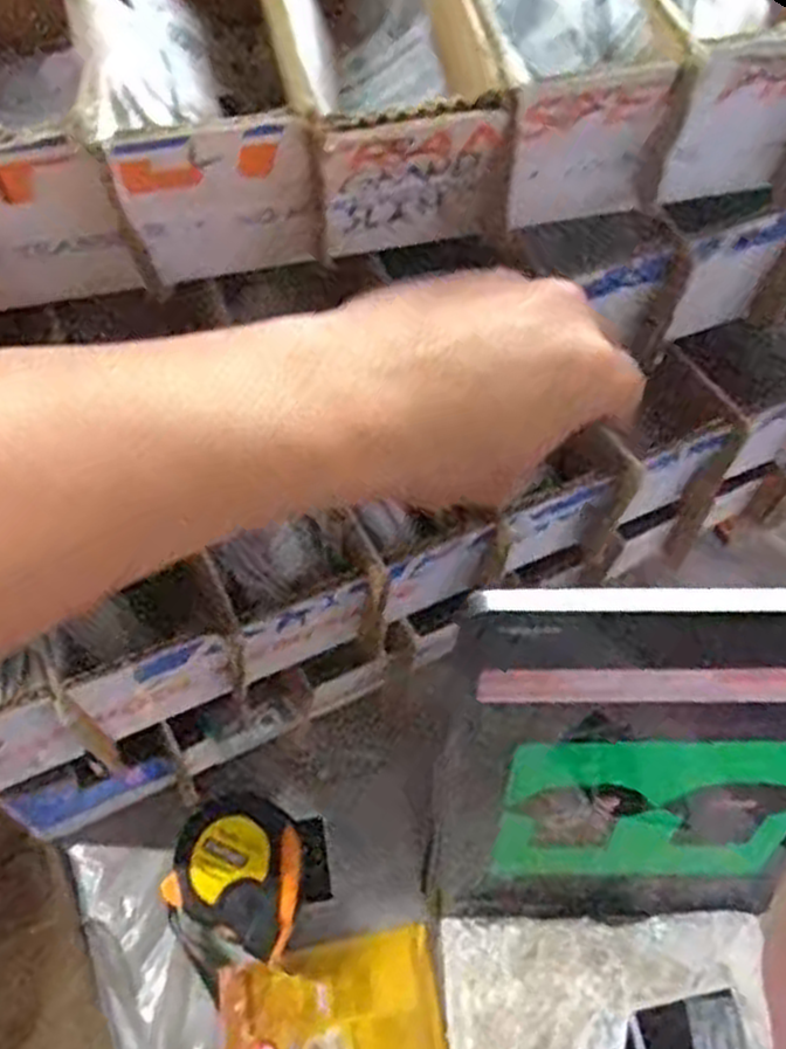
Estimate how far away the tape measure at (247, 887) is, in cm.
50.6
